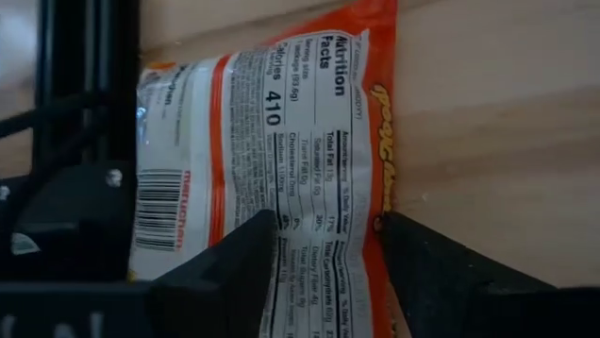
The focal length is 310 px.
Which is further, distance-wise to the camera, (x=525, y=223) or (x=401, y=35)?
(x=401, y=35)

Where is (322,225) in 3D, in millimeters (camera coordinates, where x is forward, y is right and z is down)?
(103, 7, 19)

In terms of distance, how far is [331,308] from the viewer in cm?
10.0

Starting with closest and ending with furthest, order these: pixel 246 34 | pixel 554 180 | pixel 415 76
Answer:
pixel 554 180 → pixel 415 76 → pixel 246 34

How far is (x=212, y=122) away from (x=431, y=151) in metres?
0.084

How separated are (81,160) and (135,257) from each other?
0.072 meters

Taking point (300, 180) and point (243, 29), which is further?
point (243, 29)

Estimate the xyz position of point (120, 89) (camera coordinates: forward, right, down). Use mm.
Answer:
(177, -104, -46)

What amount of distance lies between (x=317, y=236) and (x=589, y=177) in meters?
0.089

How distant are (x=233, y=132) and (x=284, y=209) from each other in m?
0.035

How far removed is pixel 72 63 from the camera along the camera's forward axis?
19.0 cm

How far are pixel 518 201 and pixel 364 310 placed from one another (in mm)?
64

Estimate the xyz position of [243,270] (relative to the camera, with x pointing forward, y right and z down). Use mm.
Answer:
(68, -12, 23)

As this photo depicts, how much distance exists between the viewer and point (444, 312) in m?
0.066

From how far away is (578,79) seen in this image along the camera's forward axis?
0.098 metres

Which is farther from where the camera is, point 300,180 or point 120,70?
point 120,70

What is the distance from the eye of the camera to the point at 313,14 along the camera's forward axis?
0.459 feet

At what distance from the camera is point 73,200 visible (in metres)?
0.145

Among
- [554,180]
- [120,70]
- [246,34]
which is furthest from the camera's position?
[120,70]

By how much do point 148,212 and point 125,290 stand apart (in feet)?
0.340

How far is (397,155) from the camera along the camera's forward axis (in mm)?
120

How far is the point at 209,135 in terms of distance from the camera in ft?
0.388

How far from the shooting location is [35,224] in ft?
0.475
